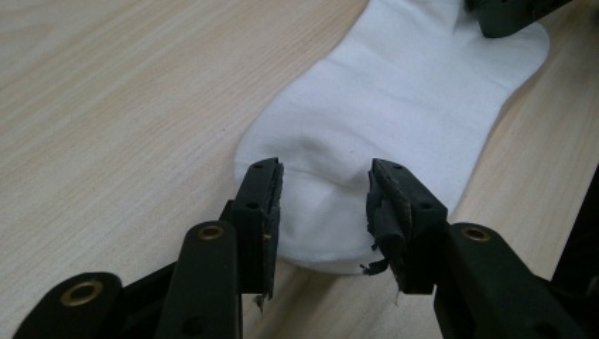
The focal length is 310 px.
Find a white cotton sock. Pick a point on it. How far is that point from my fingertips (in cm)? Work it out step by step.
Where the fingertips would meet: pixel (327, 187), depth ≈ 11.2 cm
White cotton sock: pixel (397, 100), depth ≈ 14.6 cm
Forward = object depth − fingertip depth = 14.6 − 11.2 = 3.4 cm
Right of the fingertips ≈ 3.7 cm
Down from the fingertips ≈ -3.9 cm
Distance = √(forward² + right² + down²) = √(3.4² + 3.7² + (-3.9)²) = 6.4 cm
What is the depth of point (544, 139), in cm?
15.0
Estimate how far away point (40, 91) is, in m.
0.128
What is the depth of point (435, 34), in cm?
16.4
